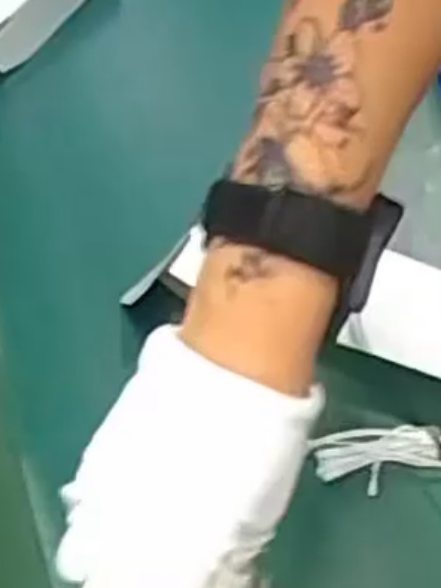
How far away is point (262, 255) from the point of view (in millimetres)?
340

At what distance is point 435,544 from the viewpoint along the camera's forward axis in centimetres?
59.4

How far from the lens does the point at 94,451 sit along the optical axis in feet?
1.226

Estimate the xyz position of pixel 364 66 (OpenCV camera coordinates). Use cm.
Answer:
(4.9, -7.7, 33.8)

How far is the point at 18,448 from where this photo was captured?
0.649m

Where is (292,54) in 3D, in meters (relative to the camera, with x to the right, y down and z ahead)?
(0.025, -0.084, 0.349)

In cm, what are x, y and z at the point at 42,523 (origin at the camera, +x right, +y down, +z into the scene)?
(-11.2, 14.4, 62.6)

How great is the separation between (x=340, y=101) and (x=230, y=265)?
0.221 ft

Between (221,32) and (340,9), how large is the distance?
53.1 centimetres

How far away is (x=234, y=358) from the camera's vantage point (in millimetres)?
339

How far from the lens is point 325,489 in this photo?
1.981 feet

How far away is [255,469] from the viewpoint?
0.346 meters

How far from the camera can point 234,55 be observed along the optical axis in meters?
0.854

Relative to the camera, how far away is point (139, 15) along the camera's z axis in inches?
31.76

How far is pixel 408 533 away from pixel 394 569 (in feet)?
0.075
